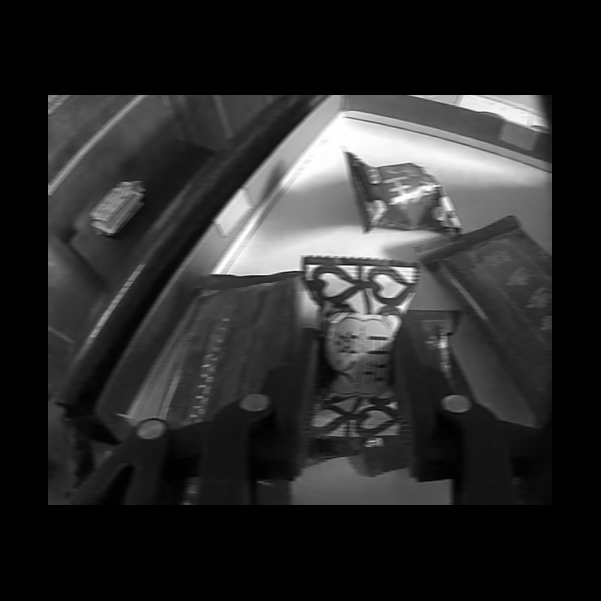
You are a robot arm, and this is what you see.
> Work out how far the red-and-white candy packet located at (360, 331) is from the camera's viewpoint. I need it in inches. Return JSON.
{"value_in": 4.3}
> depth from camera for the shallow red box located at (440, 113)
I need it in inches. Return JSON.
{"value_in": 7.6}
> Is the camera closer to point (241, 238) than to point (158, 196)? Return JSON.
{"value": true}
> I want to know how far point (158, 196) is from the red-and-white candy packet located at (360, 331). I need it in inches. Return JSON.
{"value_in": 27.5}
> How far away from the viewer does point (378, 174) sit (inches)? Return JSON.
{"value_in": 6.1}
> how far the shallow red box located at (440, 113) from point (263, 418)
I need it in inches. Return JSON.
{"value_in": 8.6}
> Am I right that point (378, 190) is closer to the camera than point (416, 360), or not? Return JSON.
{"value": false}
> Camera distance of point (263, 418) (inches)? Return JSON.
{"value_in": 3.1}
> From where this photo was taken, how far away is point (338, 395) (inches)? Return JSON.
{"value_in": 4.6}
